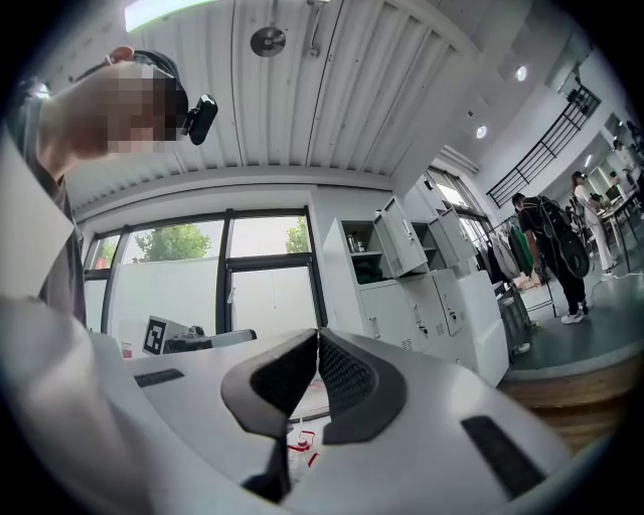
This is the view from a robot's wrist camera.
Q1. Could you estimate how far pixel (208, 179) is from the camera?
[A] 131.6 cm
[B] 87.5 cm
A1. [A]

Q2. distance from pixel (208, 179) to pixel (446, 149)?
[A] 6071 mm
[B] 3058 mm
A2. [A]

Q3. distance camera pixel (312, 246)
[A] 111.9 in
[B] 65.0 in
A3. [B]

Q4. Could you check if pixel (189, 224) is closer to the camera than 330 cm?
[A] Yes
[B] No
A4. [A]

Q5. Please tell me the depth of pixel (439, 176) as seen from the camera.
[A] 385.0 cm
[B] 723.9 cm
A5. [A]

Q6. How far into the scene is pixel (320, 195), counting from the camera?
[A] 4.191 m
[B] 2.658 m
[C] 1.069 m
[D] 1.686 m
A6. [D]

